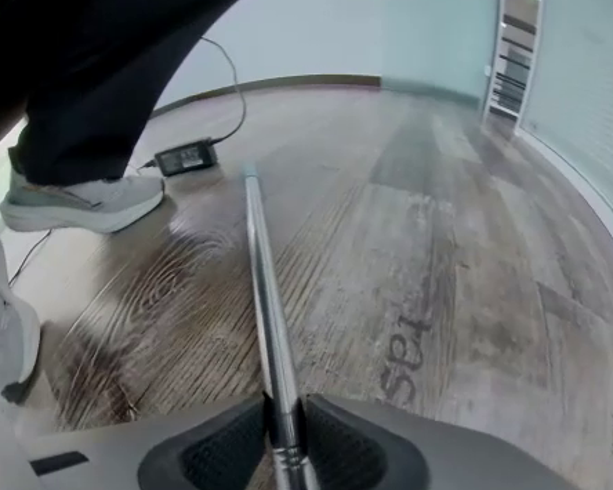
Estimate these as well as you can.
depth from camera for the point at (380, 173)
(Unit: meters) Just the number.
0.281
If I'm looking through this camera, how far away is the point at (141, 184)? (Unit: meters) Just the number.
0.247
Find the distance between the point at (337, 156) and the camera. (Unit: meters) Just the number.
0.326
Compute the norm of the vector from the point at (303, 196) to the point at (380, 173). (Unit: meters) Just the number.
0.121
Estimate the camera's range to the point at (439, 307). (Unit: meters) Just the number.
0.131
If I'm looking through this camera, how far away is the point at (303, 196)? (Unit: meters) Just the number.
0.236
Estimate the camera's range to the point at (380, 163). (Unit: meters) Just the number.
0.306
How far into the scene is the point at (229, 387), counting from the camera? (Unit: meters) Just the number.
0.099
